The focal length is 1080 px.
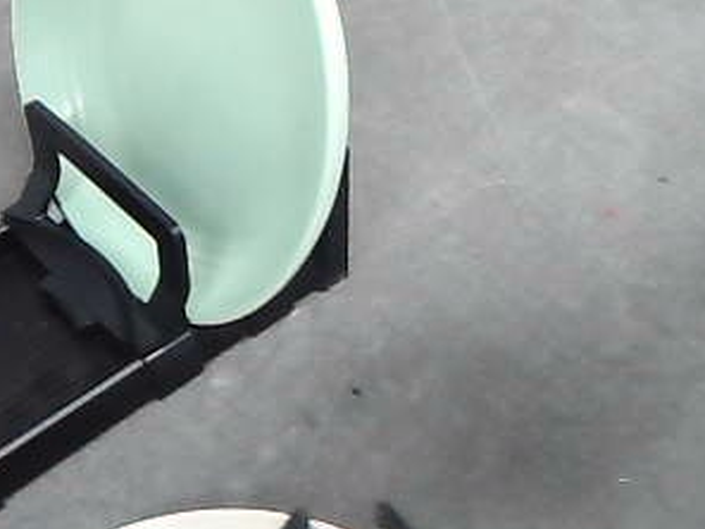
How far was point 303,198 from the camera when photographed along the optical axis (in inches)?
15.25

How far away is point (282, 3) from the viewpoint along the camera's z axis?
382 mm

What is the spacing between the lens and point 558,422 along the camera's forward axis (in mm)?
434

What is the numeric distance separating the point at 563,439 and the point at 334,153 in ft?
0.502

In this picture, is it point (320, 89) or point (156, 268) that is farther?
point (156, 268)

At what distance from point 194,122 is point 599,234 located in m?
0.194

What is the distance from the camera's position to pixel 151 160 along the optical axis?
47.4 cm

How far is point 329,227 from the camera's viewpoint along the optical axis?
457mm

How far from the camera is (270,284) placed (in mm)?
405

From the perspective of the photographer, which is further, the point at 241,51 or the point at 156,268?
the point at 156,268

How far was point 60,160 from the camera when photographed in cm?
46.8

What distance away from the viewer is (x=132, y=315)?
1.428 feet

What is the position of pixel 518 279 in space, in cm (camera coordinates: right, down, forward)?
(7.4, 0.7, 48.5)

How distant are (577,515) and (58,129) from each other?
25.7cm

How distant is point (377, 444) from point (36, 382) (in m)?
0.141

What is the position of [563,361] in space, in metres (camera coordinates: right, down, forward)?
(0.089, 0.041, 0.455)

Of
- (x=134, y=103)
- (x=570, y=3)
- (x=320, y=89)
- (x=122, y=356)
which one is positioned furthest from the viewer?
(x=570, y=3)

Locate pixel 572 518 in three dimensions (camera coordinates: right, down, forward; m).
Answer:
(0.083, 0.095, 0.406)

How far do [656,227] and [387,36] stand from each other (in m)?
0.191

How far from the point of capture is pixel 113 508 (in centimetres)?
41.1

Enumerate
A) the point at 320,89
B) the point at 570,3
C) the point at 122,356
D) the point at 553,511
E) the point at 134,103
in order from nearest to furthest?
the point at 320,89, the point at 553,511, the point at 122,356, the point at 134,103, the point at 570,3

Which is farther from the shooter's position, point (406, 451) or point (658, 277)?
point (658, 277)
